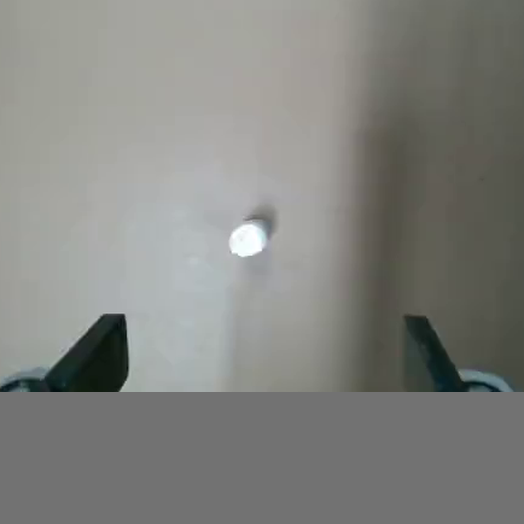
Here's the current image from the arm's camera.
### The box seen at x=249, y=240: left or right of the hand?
left

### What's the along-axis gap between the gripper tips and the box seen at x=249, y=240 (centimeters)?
33.6 centimetres

